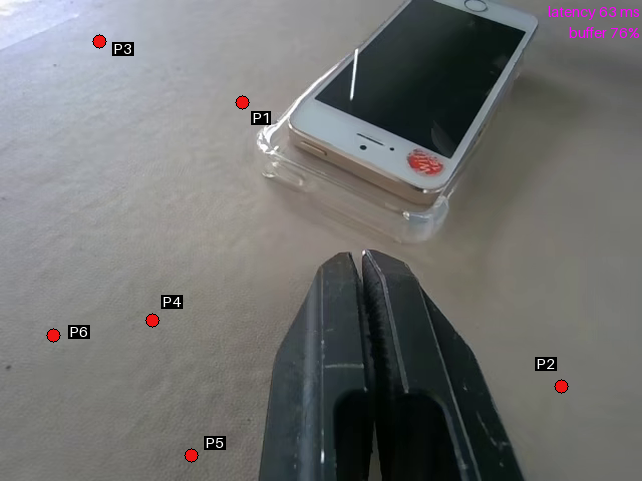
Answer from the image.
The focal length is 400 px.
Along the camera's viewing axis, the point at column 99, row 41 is 15.9 cm out.
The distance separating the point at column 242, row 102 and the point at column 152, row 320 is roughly 8.7 cm.
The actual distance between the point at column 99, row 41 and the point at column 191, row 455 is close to 16.2 cm.
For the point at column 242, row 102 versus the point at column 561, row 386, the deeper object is the point at column 242, row 102.
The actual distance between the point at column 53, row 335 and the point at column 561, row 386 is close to 11.6 cm.
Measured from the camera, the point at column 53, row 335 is 8.7 cm away.
